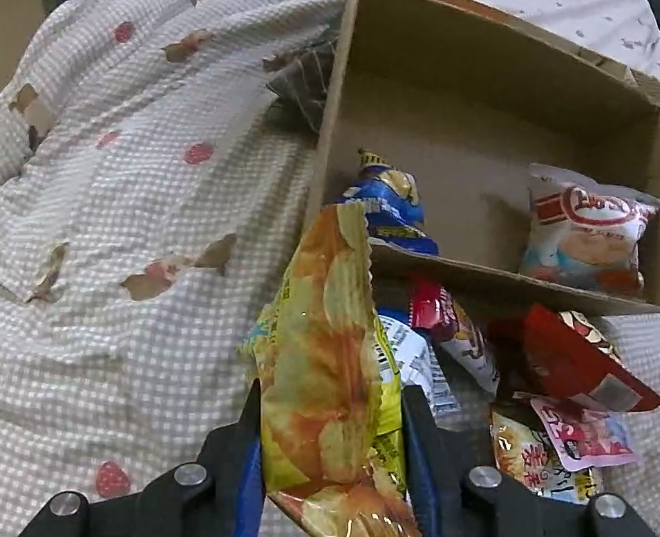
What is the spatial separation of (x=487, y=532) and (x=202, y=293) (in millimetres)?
225

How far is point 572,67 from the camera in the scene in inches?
10.47

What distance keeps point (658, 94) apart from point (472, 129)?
189 millimetres

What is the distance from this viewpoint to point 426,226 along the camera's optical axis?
318 mm

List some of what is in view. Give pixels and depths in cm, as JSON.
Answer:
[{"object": "red bag", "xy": [576, 362], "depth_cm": 21.3}, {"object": "checked bedspread", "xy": [92, 232], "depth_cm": 27.8}, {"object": "blue bag", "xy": [389, 203], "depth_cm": 25.7}, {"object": "yellow chip bag", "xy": [333, 369], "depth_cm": 8.9}, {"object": "cardboard box", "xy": [505, 128], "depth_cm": 35.1}, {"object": "white-red bag", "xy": [589, 232], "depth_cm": 27.0}]

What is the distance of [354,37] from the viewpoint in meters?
0.291

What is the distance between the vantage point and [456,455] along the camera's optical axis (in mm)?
83

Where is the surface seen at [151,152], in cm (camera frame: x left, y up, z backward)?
(14.6, 9.6, -31.9)

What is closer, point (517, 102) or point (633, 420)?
point (633, 420)

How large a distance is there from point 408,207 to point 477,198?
9.1cm

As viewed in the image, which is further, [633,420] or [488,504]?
[633,420]

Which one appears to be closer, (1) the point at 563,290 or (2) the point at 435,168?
(1) the point at 563,290

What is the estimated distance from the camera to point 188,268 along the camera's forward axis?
26.2cm

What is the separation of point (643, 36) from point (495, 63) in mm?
777

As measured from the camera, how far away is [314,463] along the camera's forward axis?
0.085m

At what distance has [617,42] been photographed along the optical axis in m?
0.611

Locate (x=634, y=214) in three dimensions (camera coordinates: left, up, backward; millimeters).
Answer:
(-228, 44, -259)

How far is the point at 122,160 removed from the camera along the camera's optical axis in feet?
1.015
